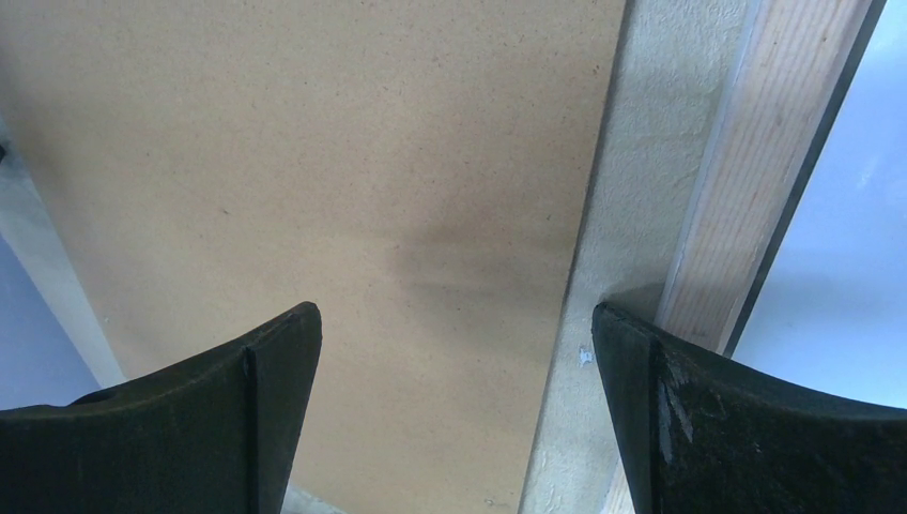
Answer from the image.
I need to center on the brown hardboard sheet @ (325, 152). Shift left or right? left
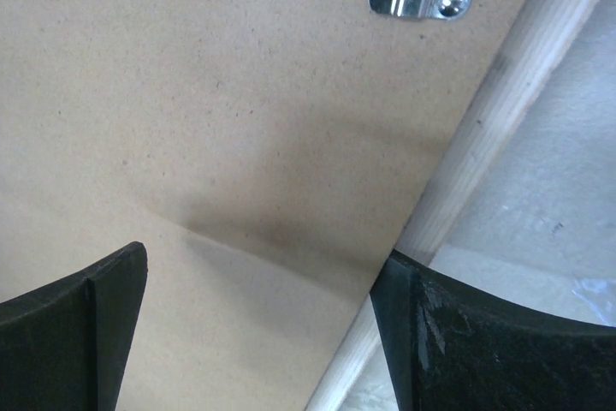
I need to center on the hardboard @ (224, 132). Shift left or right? left
